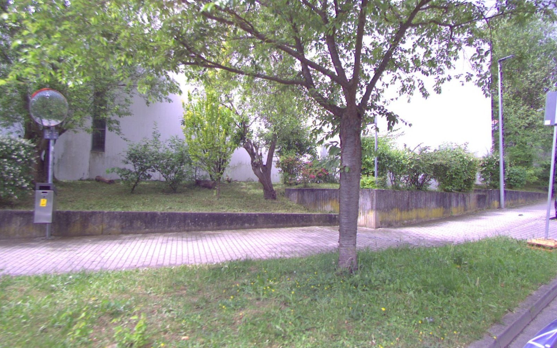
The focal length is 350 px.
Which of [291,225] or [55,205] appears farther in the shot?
[291,225]

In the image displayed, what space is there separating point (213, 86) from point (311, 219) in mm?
5096

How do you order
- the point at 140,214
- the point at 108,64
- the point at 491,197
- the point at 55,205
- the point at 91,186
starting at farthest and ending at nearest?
1. the point at 491,197
2. the point at 91,186
3. the point at 140,214
4. the point at 55,205
5. the point at 108,64

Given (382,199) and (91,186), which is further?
(91,186)

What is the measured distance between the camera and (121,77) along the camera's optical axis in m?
5.13

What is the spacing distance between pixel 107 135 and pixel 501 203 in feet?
54.8

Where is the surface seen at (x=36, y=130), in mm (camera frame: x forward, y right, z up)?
(9857, -7128, 1223)

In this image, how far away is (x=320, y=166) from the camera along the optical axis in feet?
17.6

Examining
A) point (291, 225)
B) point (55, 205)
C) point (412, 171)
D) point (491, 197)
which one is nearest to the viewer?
point (55, 205)

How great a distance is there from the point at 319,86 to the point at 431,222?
289 inches

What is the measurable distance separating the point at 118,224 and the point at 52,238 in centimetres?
138

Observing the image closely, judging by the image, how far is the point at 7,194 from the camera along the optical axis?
26.6ft

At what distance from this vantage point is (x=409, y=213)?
1029 centimetres

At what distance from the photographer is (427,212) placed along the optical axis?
10988 mm

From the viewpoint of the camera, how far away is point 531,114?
20.4 metres

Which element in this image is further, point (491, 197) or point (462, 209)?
point (491, 197)

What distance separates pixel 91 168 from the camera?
14.3m

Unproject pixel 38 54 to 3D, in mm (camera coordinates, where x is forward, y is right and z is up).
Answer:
(2811, -2025, 970)

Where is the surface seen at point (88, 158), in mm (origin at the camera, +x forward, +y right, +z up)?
(14232, -7996, 637)

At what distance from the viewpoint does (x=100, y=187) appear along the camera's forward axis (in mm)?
11458

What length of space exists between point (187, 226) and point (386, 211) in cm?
526

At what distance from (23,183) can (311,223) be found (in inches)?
283

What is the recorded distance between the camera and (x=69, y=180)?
42.8 feet
